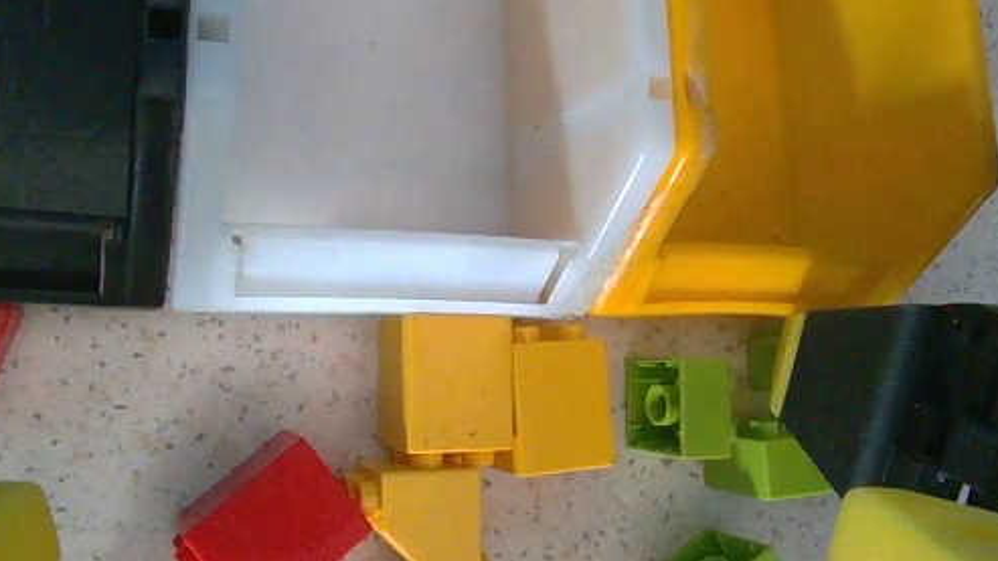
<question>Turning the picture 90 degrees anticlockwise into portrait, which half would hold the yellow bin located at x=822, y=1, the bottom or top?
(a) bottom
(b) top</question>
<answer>b</answer>
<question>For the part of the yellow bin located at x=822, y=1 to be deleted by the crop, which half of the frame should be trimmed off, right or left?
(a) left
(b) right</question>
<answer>b</answer>
